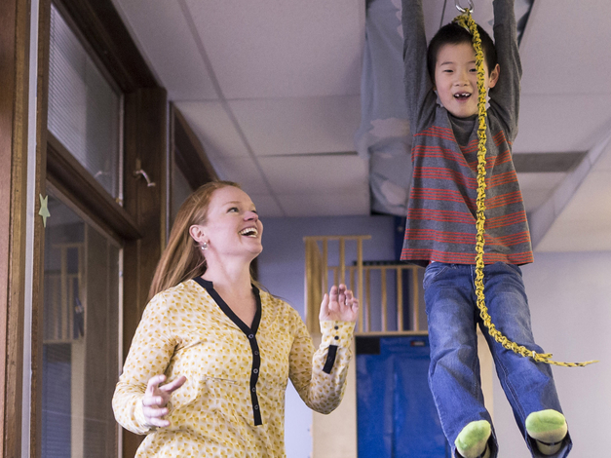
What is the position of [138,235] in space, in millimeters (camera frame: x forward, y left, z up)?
(4505, 739, -28)

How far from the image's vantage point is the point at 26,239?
2.68m

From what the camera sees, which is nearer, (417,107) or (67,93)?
(417,107)

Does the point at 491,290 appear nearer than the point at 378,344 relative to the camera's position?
Yes

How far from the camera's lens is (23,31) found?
107 inches

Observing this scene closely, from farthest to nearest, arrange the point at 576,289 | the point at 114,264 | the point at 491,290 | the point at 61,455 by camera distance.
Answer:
the point at 576,289, the point at 114,264, the point at 61,455, the point at 491,290

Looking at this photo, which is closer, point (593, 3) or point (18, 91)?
point (18, 91)

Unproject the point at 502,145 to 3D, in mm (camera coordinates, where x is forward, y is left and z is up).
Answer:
(2790, -561, 238)

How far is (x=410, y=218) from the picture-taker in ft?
8.78

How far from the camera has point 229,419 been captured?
226cm

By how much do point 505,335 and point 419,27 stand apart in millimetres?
976

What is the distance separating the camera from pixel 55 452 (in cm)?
339

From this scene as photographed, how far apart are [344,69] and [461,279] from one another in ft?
6.13

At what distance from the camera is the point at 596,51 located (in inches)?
156

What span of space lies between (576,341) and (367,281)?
2004 millimetres

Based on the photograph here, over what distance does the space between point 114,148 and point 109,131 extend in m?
0.12

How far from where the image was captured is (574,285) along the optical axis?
27.1ft

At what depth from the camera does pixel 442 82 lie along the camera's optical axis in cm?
279

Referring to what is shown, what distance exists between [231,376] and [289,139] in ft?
10.7

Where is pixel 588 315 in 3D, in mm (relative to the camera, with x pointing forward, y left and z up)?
(8202, -2383, -729)

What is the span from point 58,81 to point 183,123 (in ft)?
4.97

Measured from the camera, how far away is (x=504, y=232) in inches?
104

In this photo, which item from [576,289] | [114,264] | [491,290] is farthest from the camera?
[576,289]
